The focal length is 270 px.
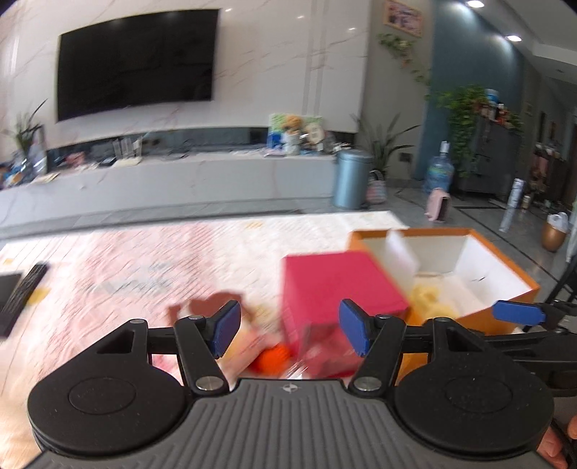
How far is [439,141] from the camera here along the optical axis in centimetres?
233.7

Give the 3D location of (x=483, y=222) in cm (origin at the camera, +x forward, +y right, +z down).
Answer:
(202.7, 177.8, -16.4)

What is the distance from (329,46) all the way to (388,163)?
119.4 cm

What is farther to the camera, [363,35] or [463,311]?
[363,35]

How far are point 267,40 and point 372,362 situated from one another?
2.04 metres

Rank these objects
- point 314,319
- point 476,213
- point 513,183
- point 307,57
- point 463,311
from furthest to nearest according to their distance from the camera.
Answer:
point 513,183, point 476,213, point 307,57, point 463,311, point 314,319

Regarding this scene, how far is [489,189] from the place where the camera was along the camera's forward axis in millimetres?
2529

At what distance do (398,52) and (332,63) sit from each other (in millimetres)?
669

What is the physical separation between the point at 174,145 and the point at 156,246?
1.47 meters

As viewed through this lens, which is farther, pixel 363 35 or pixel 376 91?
pixel 376 91

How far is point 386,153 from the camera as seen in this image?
2.03 meters

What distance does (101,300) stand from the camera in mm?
371

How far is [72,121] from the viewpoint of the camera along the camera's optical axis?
4.362 ft

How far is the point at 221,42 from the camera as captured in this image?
1.43 metres

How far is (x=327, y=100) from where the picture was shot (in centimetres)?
186.7

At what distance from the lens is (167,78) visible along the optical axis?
1.39m

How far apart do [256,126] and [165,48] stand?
88.4 cm

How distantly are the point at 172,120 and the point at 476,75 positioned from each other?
3.04 metres

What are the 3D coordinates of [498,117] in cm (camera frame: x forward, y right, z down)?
(217.3, 239.0, -140.8)

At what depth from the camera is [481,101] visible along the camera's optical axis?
77.92 inches

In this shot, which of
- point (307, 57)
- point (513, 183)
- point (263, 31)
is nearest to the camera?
point (263, 31)

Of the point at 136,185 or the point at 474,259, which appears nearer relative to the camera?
the point at 474,259

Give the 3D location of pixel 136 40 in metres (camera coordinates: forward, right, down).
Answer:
(1.166, -0.985, -1.288)
